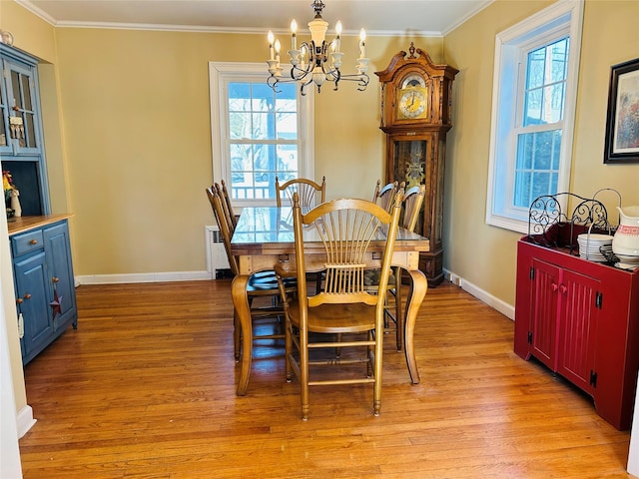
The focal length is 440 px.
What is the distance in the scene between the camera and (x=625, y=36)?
2.31 meters

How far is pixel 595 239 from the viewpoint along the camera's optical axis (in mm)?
2135

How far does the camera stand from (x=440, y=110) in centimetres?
402

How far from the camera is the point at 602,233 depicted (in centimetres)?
235

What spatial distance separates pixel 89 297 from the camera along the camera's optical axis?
4.09 metres

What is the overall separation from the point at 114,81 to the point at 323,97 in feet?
6.71

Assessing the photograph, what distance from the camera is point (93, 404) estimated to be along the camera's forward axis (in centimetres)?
225

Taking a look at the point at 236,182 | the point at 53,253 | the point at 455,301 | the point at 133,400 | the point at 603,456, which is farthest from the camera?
the point at 236,182

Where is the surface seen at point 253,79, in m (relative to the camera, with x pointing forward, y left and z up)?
(4.42, 0.67, 1.62)

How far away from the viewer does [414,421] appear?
2096 mm

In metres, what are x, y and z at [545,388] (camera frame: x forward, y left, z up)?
(2.37, -1.22, -0.81)

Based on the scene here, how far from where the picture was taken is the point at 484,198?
12.4 feet

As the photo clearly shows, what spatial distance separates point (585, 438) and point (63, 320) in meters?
3.20

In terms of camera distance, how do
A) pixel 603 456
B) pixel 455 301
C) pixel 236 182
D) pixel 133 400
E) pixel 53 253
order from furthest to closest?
1. pixel 236 182
2. pixel 455 301
3. pixel 53 253
4. pixel 133 400
5. pixel 603 456

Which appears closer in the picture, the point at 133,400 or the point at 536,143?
the point at 133,400

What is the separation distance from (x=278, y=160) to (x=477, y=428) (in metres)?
3.31

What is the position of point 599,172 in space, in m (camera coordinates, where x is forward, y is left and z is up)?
(2.52, -1.61, 0.39)

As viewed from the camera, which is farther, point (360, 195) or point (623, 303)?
point (360, 195)

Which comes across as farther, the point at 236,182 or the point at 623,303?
the point at 236,182

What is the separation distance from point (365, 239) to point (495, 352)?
1.31 meters

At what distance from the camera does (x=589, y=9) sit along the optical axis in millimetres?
2549

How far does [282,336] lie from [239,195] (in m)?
2.37

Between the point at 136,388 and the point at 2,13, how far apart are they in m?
3.00
